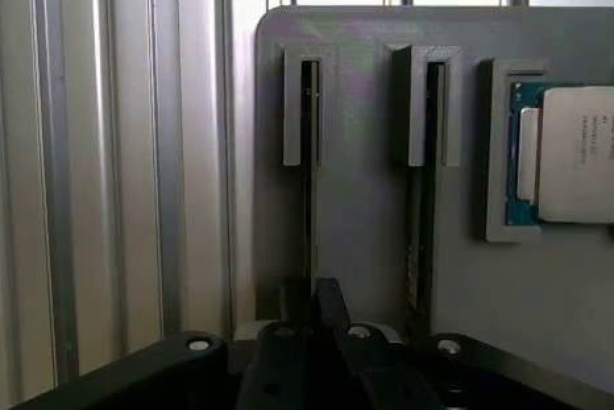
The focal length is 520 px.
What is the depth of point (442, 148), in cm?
14.8
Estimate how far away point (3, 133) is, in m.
0.182
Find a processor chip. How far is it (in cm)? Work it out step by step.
Position in the image: (601, 132)
Opposite edges: (598, 222), (603, 87)
Size in the image = sqrt((603 - 598)^2 + (222 - 87)^2) = 135 px
Actual size: about 4.1 cm
Distance = focal length * actual size / size in the image = 520 * 4.1 / 135 = 15.8 cm
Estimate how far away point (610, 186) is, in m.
0.158
